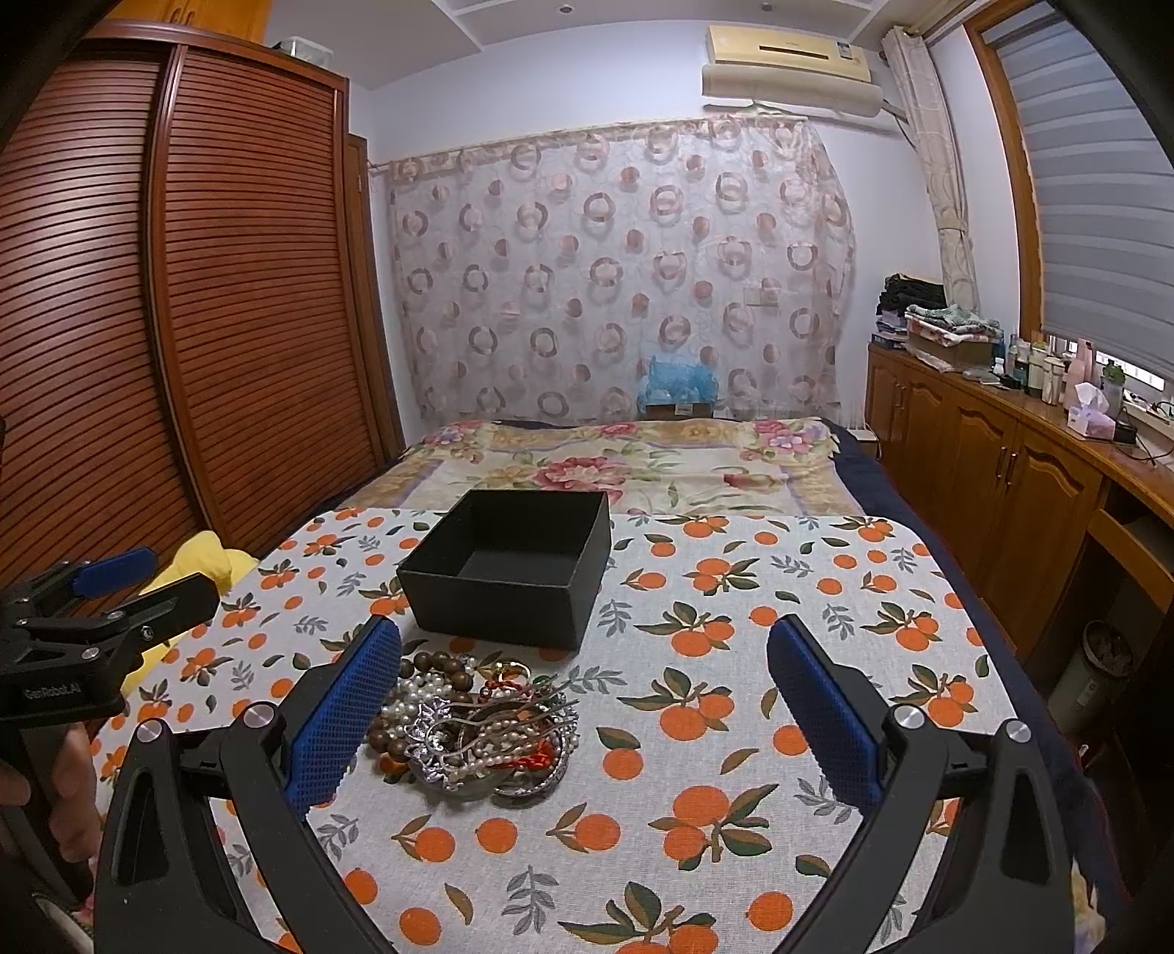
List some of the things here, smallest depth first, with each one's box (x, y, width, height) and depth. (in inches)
- beaded jewelry pile: [367, 652, 213, 147], 8.6 in
- black box: [398, 490, 213, 159], 14.9 in
- folded clothes stack: [877, 274, 70, 42], 59.1 in
- patterned curtain: [389, 116, 465, 311], 78.1 in
- blue plastic bag: [638, 357, 80, 55], 81.5 in

